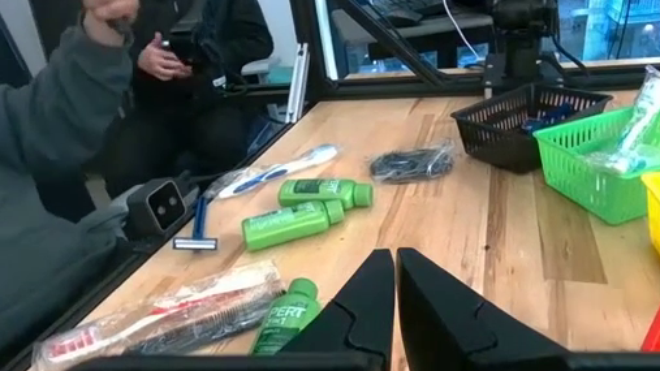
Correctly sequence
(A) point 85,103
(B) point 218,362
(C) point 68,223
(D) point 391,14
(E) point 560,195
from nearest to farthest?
(B) point 218,362, (E) point 560,195, (A) point 85,103, (C) point 68,223, (D) point 391,14

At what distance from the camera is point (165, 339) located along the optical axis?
0.321 m

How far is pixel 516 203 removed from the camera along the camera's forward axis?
40.7 centimetres

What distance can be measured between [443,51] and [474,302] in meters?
1.065

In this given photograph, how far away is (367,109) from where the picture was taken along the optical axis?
0.731 meters

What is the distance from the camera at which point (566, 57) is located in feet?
2.395

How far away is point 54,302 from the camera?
58.8cm

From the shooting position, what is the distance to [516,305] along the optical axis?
0.968 feet

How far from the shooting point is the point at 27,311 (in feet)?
1.814

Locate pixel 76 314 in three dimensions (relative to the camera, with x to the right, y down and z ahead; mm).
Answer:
(-217, 111, 374)

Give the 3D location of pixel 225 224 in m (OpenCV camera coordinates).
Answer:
(-0.111, 0.042, 0.462)

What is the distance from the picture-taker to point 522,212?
0.392 m

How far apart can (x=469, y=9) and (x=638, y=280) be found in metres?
0.948

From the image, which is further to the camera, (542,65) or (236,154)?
(236,154)

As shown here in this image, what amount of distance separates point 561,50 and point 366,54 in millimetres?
433

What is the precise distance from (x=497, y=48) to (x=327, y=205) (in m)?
0.492

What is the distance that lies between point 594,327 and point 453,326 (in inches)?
10.50

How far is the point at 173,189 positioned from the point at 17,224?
26.5 centimetres

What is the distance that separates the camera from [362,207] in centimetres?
44.7

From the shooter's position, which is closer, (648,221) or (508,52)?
(648,221)

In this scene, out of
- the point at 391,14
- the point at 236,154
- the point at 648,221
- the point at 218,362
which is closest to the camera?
the point at 218,362

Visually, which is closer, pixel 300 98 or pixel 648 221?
pixel 648 221

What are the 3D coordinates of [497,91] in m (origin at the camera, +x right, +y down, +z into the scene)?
(0.281, -0.157, 0.688)
